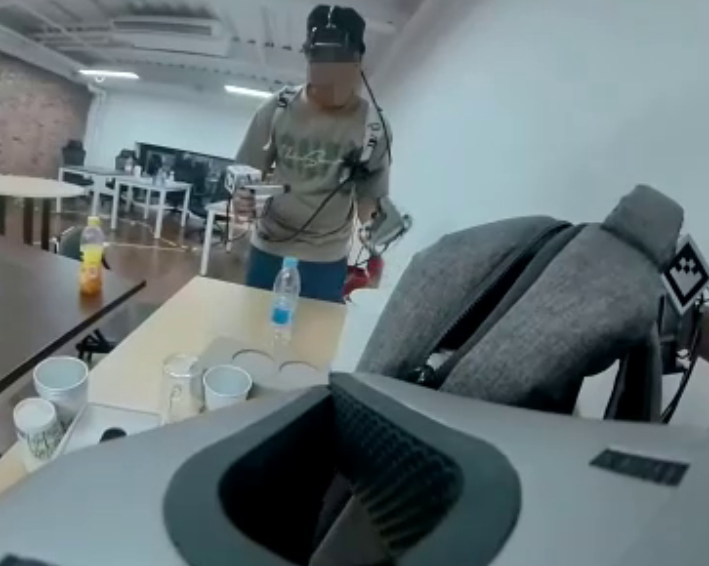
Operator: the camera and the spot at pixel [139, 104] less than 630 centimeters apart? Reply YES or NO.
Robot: YES
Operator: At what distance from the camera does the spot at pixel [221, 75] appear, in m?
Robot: 3.778
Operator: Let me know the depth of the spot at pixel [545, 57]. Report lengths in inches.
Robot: 30.5
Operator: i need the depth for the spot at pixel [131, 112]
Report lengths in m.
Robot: 3.807
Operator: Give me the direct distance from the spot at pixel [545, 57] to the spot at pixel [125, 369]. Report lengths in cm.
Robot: 152.1
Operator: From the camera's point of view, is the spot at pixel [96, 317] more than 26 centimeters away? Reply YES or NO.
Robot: YES
